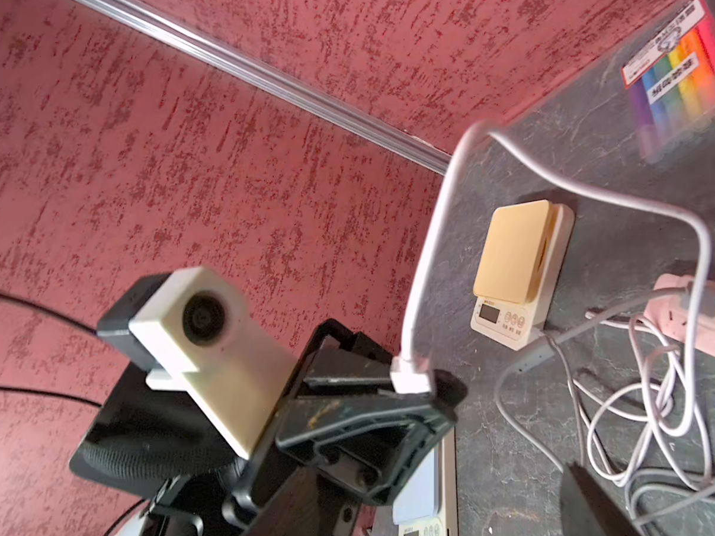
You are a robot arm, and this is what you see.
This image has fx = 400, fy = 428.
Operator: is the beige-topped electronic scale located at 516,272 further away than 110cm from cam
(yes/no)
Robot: No.
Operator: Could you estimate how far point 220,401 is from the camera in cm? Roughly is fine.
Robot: 19
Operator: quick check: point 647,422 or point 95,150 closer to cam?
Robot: point 647,422
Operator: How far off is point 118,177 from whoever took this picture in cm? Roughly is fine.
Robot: 74
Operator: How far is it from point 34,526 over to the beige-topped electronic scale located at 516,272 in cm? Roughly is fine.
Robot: 76
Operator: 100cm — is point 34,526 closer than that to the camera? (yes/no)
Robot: Yes.
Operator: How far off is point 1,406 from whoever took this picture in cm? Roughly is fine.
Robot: 67
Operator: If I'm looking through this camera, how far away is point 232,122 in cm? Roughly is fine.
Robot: 80
